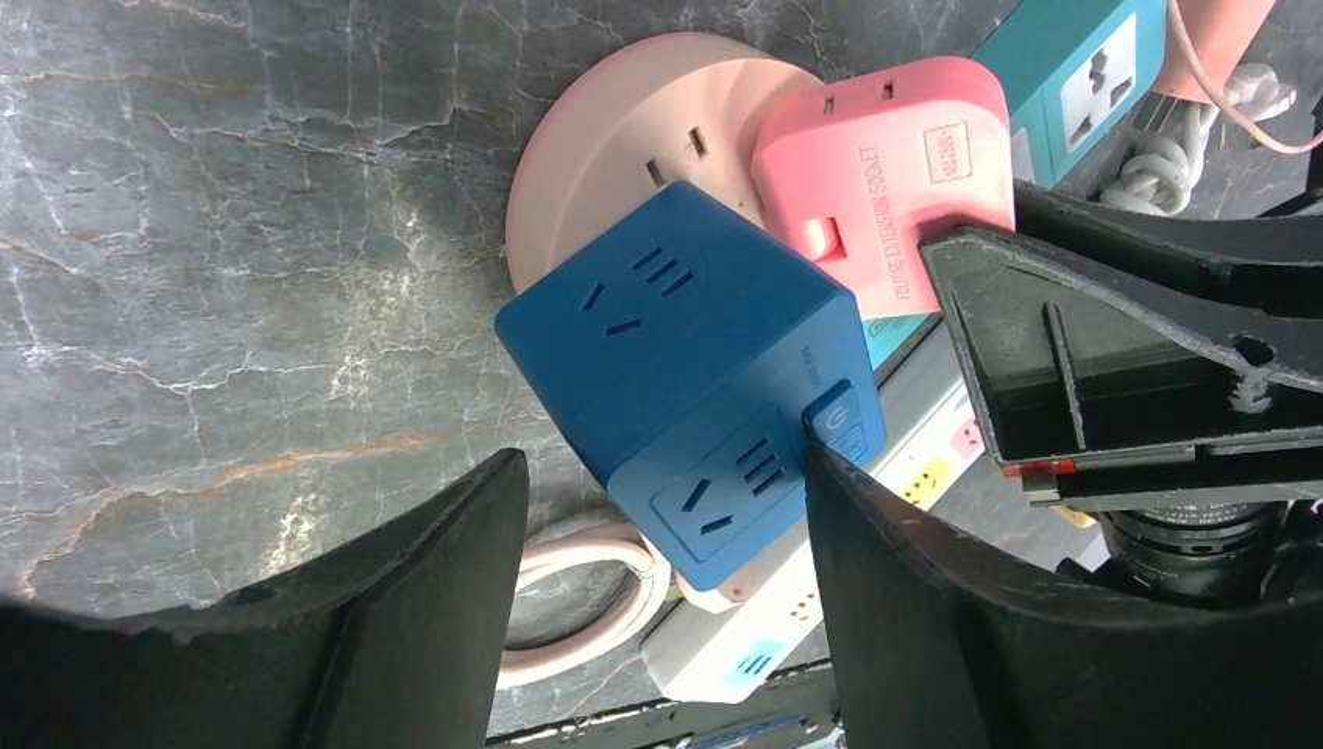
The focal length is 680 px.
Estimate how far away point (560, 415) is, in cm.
12.5
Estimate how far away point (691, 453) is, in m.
0.125
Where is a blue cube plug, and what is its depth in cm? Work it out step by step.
Location: (687, 347)
Endpoints: (587, 466), (822, 273)
Size in pixels = sqrt((822 - 587)**2 + (466 - 273)**2) = 304 px
Physical size ~ 5.6 cm
Depth = focal length * physical size / size in pixels = 680 * 5.6 / 304 = 12.5 cm
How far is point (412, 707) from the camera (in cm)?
8.2
